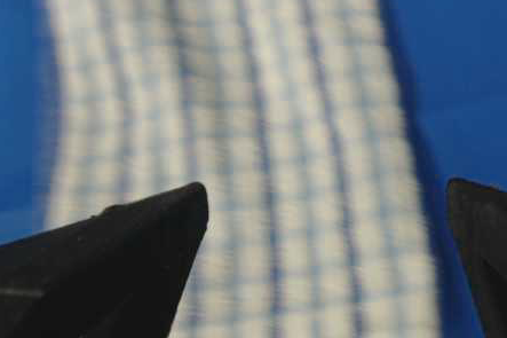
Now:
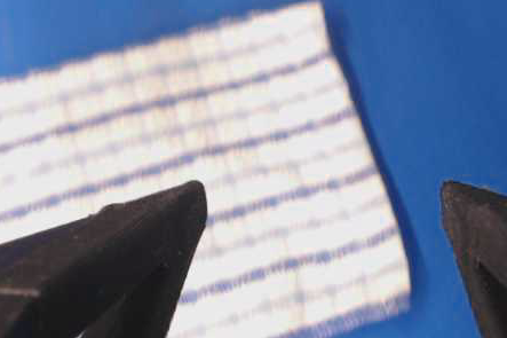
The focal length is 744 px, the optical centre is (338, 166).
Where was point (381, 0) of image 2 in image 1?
out of view
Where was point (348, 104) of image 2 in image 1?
out of view
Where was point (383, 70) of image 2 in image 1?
out of view
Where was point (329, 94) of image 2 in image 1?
out of view
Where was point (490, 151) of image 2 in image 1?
out of view
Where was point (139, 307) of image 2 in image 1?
on the gripper
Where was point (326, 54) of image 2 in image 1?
out of view
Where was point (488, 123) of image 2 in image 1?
out of view
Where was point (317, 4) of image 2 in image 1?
out of view
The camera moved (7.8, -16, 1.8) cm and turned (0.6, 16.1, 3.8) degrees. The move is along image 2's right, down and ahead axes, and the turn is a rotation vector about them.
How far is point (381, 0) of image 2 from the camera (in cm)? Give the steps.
In image 1: out of view, so can't triangulate
Depth ≈ 33.3 cm
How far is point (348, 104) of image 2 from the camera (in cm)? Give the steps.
In image 1: out of view, so can't triangulate
Depth ≈ 31.1 cm
